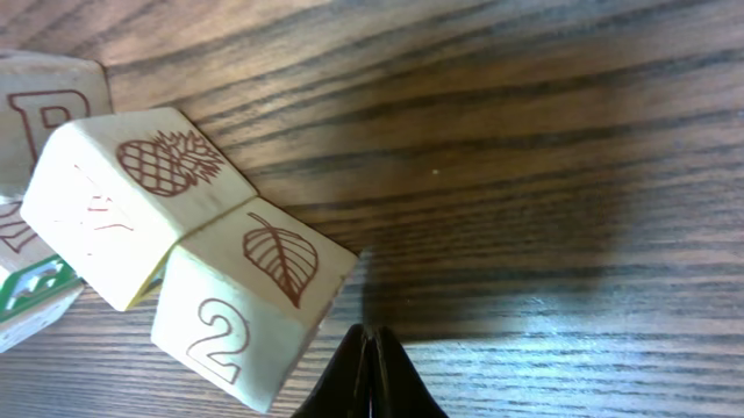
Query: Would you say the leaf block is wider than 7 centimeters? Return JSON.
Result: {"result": false}
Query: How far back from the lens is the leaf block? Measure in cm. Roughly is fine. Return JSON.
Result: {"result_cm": 7}
